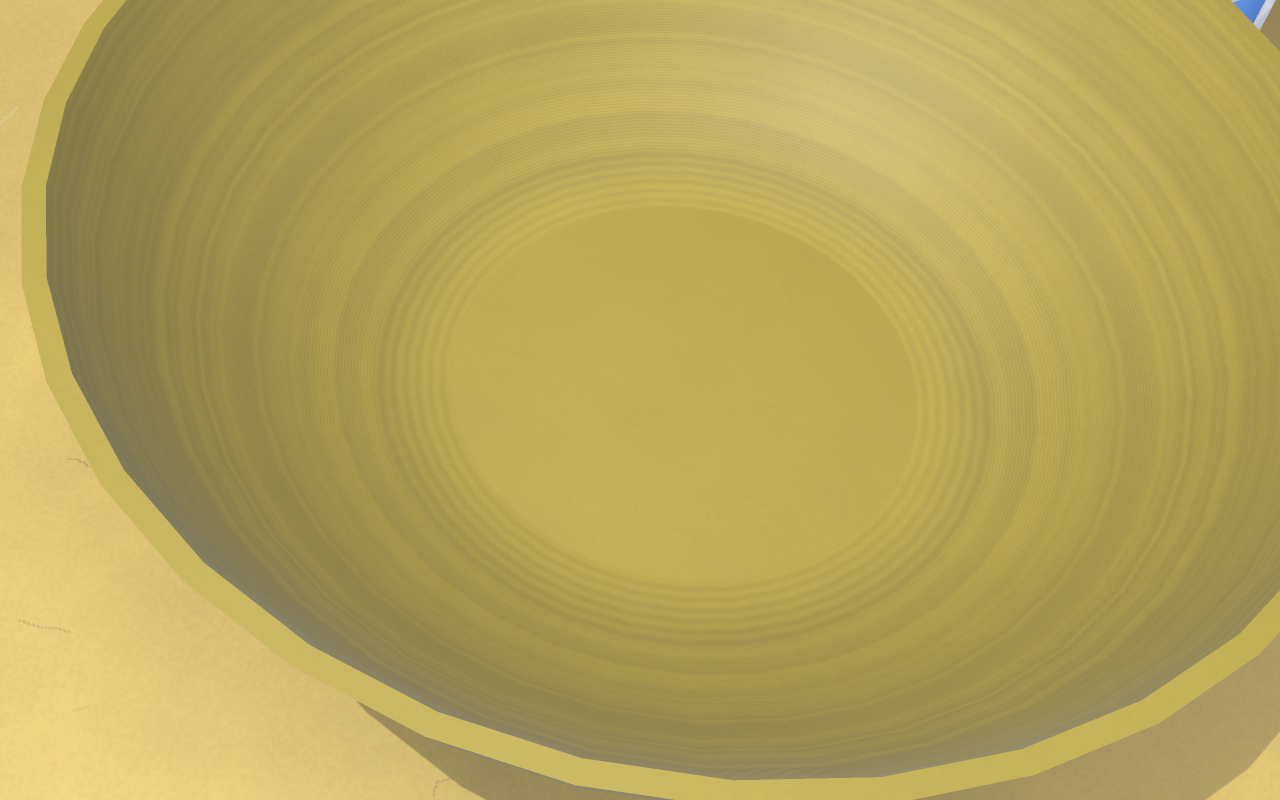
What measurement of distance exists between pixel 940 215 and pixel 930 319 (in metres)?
0.021

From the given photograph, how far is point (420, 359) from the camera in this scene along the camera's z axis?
0.805 ft

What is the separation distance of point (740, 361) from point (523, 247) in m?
0.044

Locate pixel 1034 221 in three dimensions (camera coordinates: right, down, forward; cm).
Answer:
(6.9, -3.1, 26.0)

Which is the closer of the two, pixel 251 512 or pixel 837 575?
pixel 251 512

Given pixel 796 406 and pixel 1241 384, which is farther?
pixel 796 406

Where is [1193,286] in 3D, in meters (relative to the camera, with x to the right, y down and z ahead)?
(0.088, -0.018, 0.236)

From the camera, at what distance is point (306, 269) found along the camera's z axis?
0.242 metres

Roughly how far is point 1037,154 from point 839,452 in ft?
0.218

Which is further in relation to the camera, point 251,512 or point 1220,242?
point 1220,242

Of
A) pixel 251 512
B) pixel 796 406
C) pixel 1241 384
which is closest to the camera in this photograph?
pixel 251 512

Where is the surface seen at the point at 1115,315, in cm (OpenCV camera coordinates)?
(7.8, -1.4, 24.4)

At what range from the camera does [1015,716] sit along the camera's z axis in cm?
18.3

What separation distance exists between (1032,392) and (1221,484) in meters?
0.042

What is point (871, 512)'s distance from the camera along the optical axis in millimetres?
236

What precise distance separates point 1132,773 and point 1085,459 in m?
0.048

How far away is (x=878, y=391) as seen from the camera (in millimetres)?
251

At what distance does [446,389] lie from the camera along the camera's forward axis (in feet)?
0.798

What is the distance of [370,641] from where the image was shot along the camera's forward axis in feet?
0.616

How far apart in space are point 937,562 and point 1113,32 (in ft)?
0.318

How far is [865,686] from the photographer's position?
205mm

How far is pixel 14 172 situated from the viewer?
0.268m

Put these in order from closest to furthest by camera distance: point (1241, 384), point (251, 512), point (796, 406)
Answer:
point (251, 512)
point (1241, 384)
point (796, 406)
